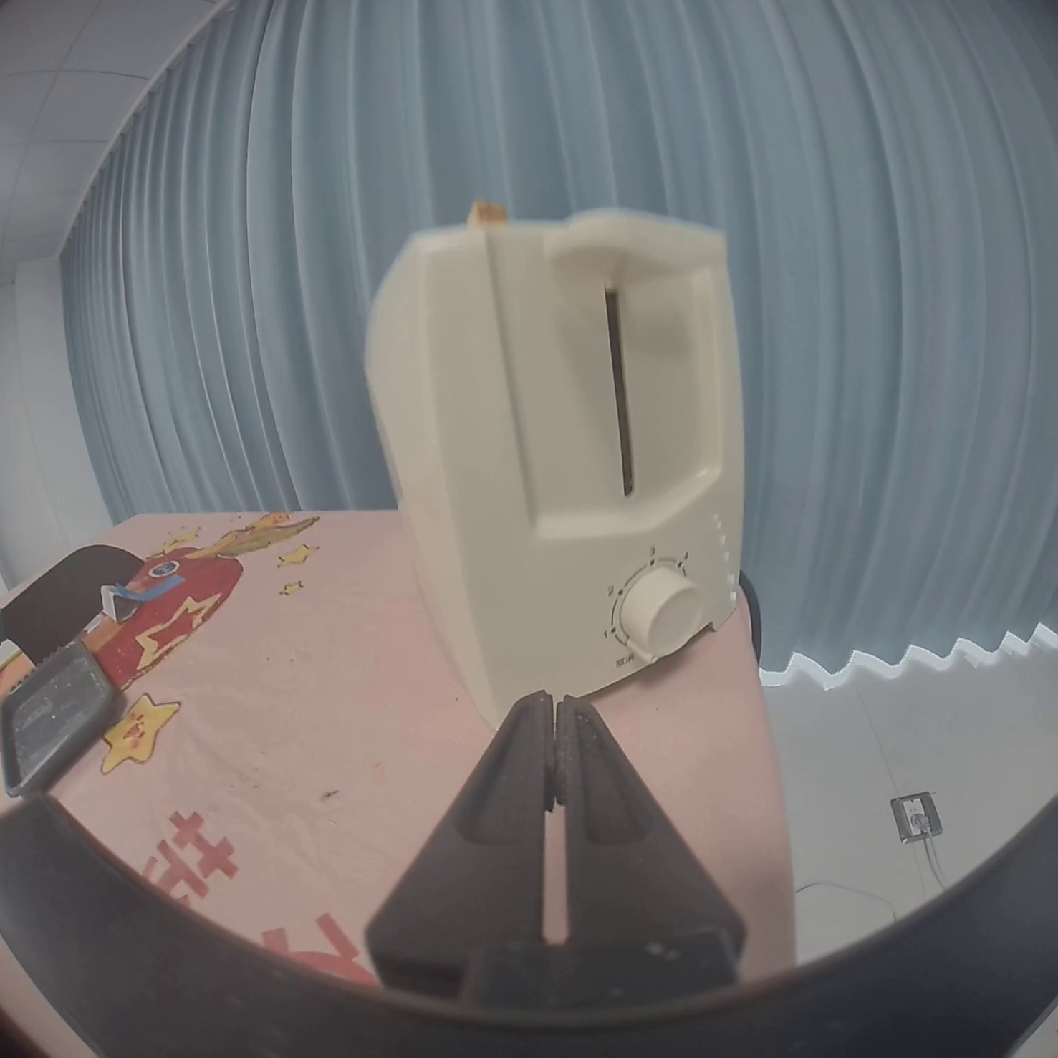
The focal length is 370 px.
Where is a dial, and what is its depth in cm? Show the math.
Position in the image: (660, 612)
Edge pixels: (628, 642), (690, 580)
Apparent size = sqrt((690 - 628)^2 + (642 - 580)^2) = 88 px
Physical size ≈ 2.9 cm
Distance from the camera = focal length * physical size / apparent size = 370 * 2.9 / 88 = 12.2 cm
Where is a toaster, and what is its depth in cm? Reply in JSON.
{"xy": [555, 368], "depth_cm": 9.3}
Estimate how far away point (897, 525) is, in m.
0.698
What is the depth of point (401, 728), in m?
0.128
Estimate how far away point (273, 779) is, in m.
0.101
